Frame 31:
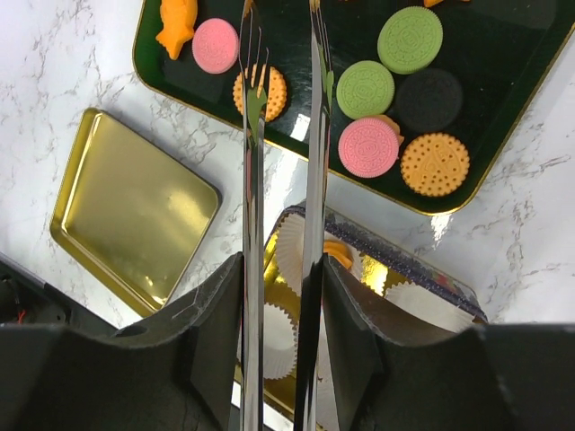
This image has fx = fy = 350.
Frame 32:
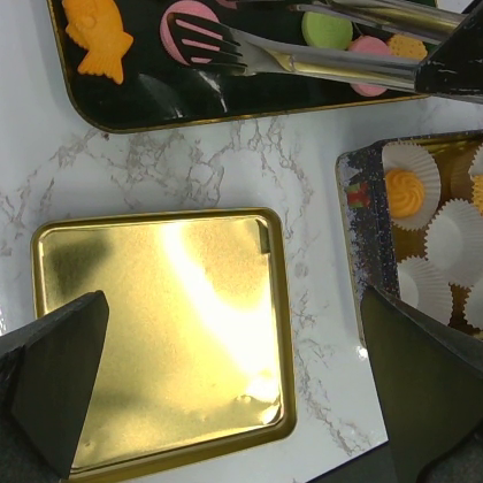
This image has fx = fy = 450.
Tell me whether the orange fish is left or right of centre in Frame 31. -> Left
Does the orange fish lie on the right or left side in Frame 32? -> Left
